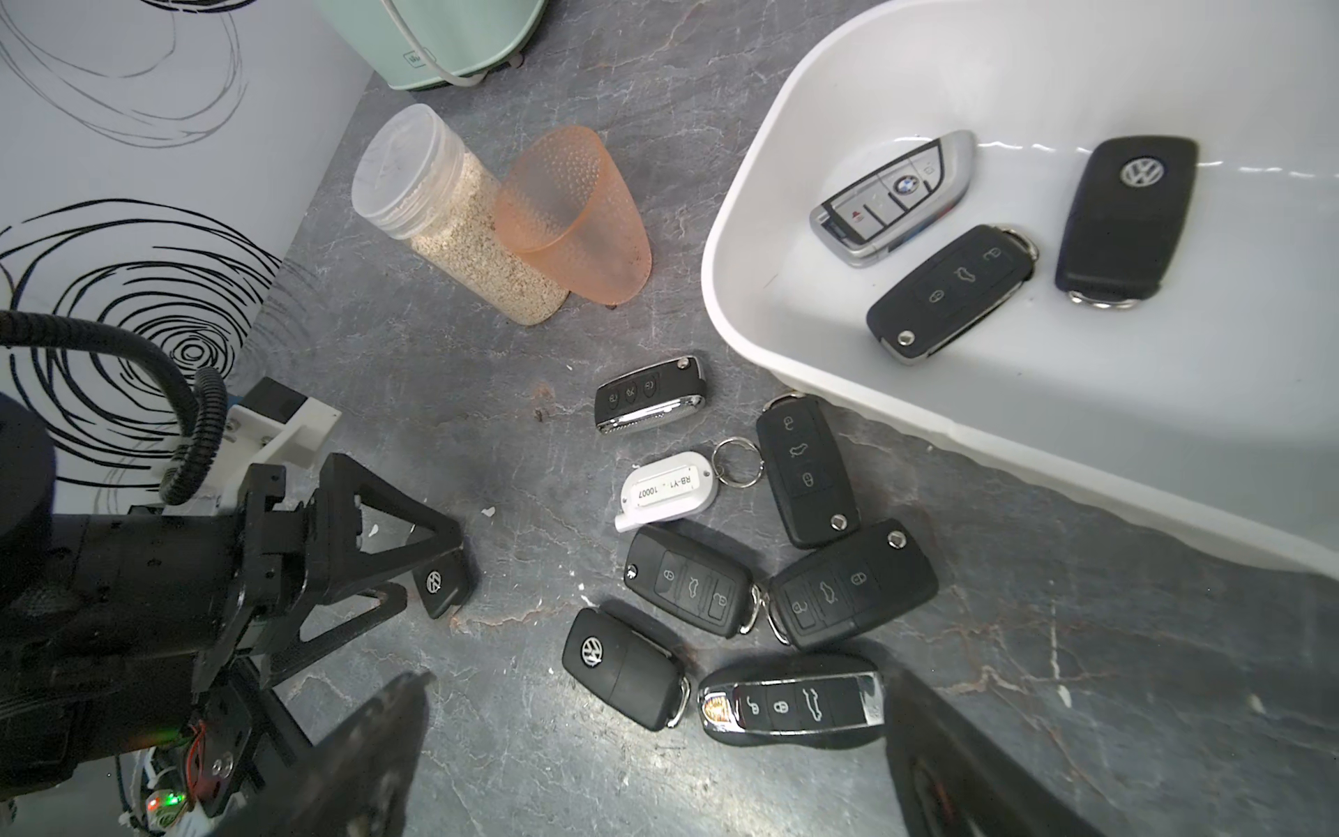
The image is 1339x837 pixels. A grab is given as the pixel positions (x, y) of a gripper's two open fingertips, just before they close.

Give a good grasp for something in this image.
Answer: [[651, 358], [660, 448]]

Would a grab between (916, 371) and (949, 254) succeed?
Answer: No

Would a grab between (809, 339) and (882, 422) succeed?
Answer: No

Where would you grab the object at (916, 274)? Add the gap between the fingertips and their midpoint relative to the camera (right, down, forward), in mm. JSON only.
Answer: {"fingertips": [[907, 257], [1000, 342]], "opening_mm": 56, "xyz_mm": [134, -51, 213]}

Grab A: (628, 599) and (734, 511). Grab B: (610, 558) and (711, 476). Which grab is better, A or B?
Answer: A

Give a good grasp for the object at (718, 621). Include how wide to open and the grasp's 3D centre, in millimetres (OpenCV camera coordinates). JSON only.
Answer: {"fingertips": [[746, 540], [847, 763]], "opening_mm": 90, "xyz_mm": [60, 92, 207]}

